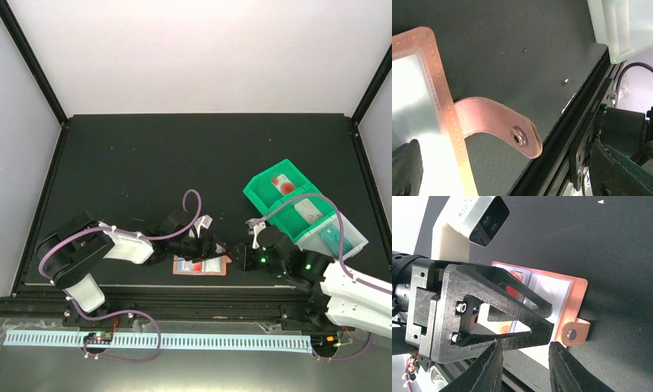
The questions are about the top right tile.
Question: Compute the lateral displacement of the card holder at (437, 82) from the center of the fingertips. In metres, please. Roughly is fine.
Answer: left 0.03

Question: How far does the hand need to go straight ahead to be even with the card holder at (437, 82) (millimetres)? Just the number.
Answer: 25

